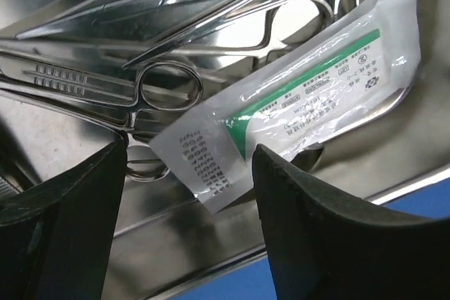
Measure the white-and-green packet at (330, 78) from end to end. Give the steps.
Real size ≈ 12.7 cm
Endpoints: (178, 176), (416, 25)
Apparent size = √((416 − 178)² + (176 − 25)²) = 282 px
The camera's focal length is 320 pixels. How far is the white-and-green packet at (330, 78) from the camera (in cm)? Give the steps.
Depth = focal length × real size ÷ apparent size = 320 × 12.7 ÷ 282 = 14.4 cm
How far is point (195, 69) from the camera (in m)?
0.14
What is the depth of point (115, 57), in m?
0.14
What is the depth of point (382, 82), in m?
0.15
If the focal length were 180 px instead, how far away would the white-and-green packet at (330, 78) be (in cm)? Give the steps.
Depth = focal length × real size ÷ apparent size = 180 × 12.7 ÷ 282 = 8.1 cm
